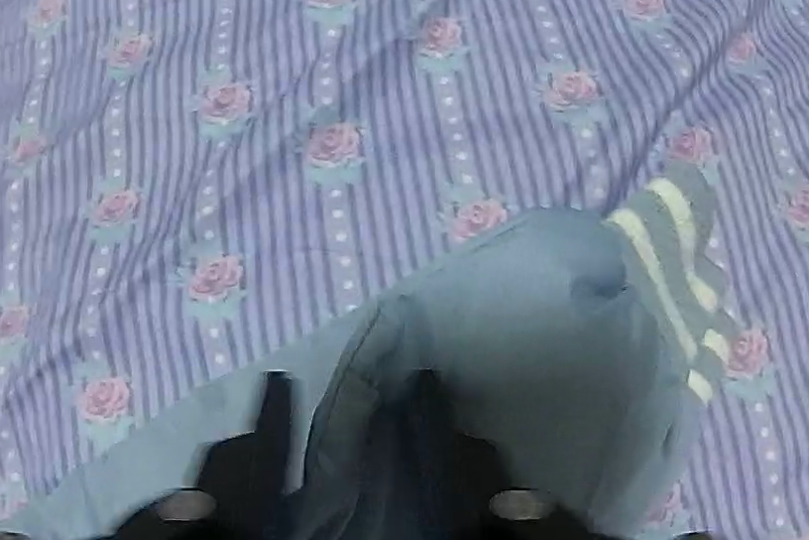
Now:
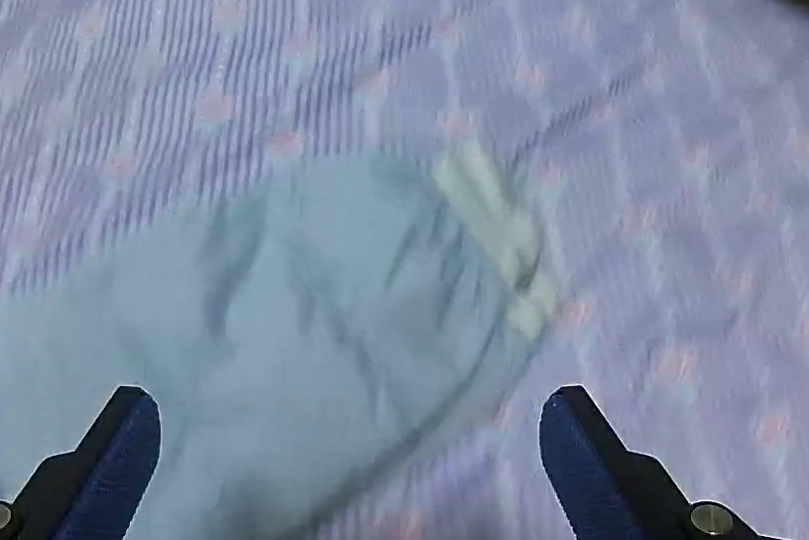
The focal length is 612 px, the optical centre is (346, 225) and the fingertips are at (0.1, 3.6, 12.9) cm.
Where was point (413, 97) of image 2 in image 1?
[501, 51]
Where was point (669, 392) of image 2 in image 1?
out of view
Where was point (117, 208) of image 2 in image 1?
[118, 269]
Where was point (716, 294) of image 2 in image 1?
out of view
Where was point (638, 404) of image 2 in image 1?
out of view
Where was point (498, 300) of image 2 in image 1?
[673, 358]
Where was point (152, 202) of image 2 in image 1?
[160, 255]
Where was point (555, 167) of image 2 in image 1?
[703, 136]
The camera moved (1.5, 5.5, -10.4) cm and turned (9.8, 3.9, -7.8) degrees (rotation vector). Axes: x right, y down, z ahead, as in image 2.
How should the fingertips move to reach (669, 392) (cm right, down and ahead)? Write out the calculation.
Match in image 1: out of view, so can't triangulate
Estimated depth ≈ 26.8 cm
Right of the camera ≈ 16.2 cm
Down from the camera ≈ 8.4 cm
From the fingertips = (right, down, depth) - fingertips = (16.2, 8.4, 26.8) - (0.1, 3.6, 12.9) = (16.1, 4.8, 13.9) cm
Between the fingers? no
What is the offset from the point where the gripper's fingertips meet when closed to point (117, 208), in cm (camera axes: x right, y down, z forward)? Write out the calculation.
Match in image 1: (118, 269)
Lens distortion: small
Without the rotation = (118, 269) rotated by (-9.8, -3.9, 7.8) degrees = (52, 343)
Disparity in y = 343 - 208 = 135 px
Pixels from centre = 343 - 225 = 118 px
Depth = (focal length * move down - pixels from centre * move ahead) / disparity = (612 * 5.5 - 118 * (-10.4)) / 135 = (3366 - (-1227.2)) / 135 = 4593.2 / 135 = 34.0 cm
Right of the camera ≈ -13.4 cm
Down from the camera ≈ -0.9 cm
From the fingertips = (right, down, depth) - fingertips = (-13.4, -0.9, 34.0) - (0.1, 3.6, 12.9) = (-13.5, -4.5, 21.1) cm
Between the fingers? no
